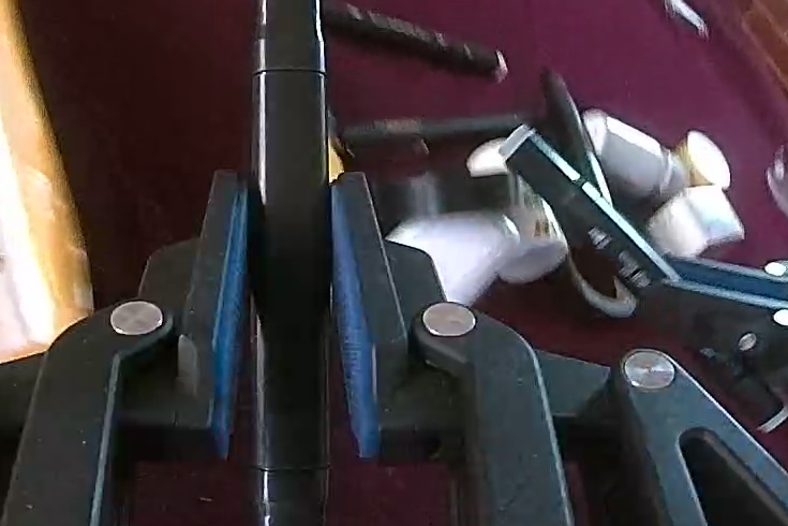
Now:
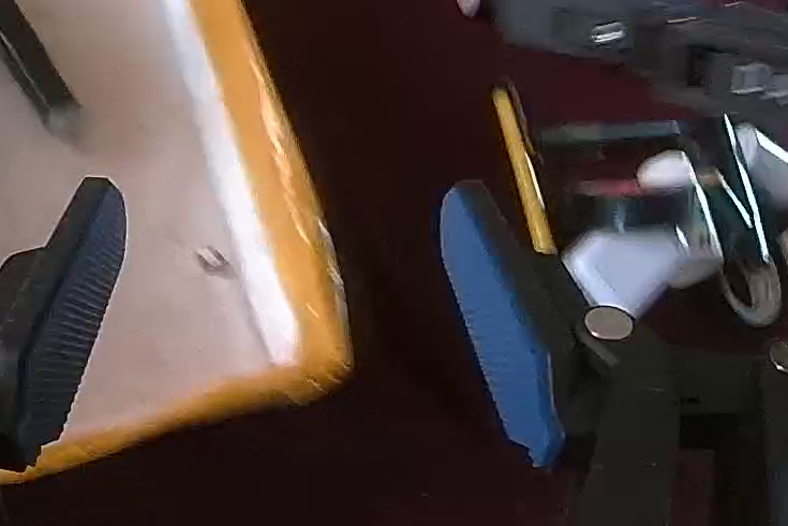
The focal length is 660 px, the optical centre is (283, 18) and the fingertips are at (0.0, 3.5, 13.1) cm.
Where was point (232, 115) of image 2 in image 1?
[4, 112]
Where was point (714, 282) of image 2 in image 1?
[563, 273]
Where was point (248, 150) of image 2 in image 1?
[16, 145]
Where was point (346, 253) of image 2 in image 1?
[115, 244]
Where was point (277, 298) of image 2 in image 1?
[39, 288]
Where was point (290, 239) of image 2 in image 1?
[48, 228]
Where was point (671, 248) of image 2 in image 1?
[498, 236]
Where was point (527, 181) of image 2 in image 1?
[333, 176]
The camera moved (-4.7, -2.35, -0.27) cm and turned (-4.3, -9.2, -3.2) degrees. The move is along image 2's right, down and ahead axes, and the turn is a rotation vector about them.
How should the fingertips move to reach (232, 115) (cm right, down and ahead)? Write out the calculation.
In image 1: (4, 112)
Lens distortion: too large to triangulate
Depth ≈ 24.1 cm
Right of the camera = (x - centre x) × depth / focal length = (232 - 283) × 24.1 / 660 = -1.9 cm
Down from the camera = (y - centre y) × depth / focal length = (115 - 18) × 24.1 / 660 = 3.5 cm
Offset = (right, down, depth) - fingertips = (-1.9, 3.5, 24.1) - (0.0, 3.5, 13.1) = (-1.9, 0.0, 11.0) cm
Is that point where the fingertips would close? no
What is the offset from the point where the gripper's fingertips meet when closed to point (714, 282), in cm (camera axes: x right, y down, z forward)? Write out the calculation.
In image 1: (563, 273)
Lens distortion: too large to triangulate
Depth ≈ 25.5 cm
Right of the camera ≈ 21.3 cm
Down from the camera ≈ 13.0 cm
Offset = (right, down, depth) - fingertips = (21.3, 13.0, 25.5) - (0.0, 3.5, 13.1) = (21.3, 9.5, 12.4) cm
Is that point where the fingertips would close? no
